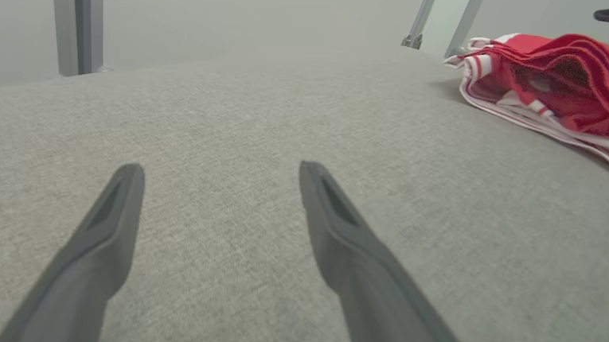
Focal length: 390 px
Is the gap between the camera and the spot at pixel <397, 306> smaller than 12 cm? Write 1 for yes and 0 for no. 1
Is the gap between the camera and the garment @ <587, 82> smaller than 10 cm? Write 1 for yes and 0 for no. 0
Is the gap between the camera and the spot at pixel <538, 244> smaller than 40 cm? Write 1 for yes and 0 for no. 1
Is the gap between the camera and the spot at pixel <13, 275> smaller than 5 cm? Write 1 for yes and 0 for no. 0
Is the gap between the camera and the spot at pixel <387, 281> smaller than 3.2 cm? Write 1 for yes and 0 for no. 0
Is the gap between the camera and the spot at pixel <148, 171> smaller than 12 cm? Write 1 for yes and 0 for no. 0
